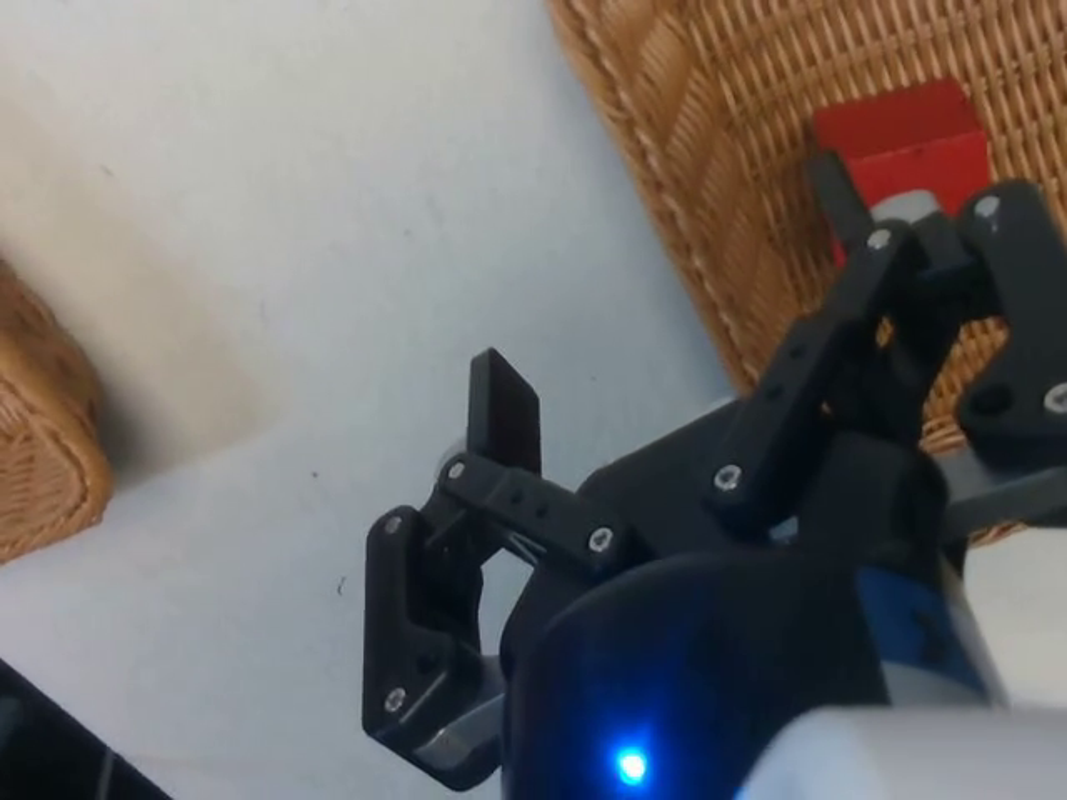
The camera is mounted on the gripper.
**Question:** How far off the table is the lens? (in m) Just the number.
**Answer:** 0.382

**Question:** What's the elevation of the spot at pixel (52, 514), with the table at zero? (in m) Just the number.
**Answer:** 0.064

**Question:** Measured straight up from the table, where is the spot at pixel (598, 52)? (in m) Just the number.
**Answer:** 0.063

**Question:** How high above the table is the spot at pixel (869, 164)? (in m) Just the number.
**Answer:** 0.064

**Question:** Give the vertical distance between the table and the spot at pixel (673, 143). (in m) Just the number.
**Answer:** 0.051

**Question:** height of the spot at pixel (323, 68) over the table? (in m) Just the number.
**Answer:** 0.000

